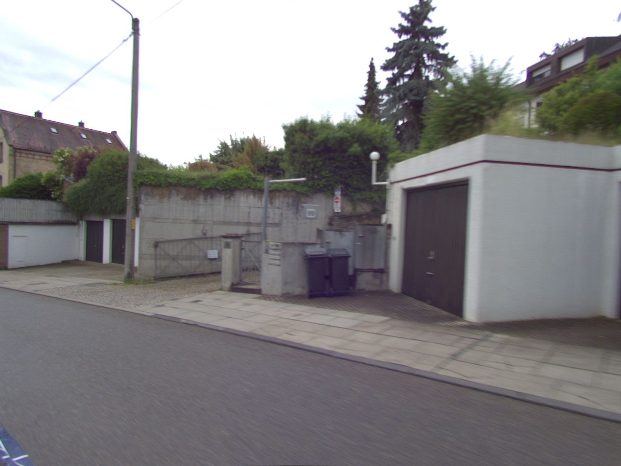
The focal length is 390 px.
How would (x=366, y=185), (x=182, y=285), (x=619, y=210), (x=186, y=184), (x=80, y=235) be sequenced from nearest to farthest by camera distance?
(x=619, y=210), (x=182, y=285), (x=186, y=184), (x=366, y=185), (x=80, y=235)

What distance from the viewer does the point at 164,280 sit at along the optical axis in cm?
1155

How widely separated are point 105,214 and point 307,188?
45.2 ft

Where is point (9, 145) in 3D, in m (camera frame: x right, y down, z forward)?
(-26.66, -7.54, 33.36)

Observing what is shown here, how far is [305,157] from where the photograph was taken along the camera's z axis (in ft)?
42.2

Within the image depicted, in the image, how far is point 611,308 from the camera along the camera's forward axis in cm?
647

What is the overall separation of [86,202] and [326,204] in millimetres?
15357

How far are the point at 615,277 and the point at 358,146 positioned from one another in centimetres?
743

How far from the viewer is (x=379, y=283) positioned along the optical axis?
8957mm

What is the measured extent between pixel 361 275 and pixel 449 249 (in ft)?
7.62

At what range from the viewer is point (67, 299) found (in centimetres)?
889

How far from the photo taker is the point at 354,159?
1304 centimetres

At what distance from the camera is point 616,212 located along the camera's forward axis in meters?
6.44

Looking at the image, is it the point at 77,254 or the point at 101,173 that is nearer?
the point at 101,173

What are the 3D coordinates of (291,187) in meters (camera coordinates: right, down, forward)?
(-0.62, -1.46, 12.84)

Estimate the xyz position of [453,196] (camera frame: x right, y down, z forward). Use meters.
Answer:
(2.52, -0.62, 6.92)

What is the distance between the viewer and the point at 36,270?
58.3 ft

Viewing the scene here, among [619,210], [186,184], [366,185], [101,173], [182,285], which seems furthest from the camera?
[101,173]

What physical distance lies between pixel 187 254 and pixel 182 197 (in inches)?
71.1

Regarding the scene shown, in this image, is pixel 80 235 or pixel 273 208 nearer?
pixel 273 208

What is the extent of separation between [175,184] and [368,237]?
6.64 metres

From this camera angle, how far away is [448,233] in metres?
7.05

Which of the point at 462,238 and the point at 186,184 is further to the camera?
the point at 186,184
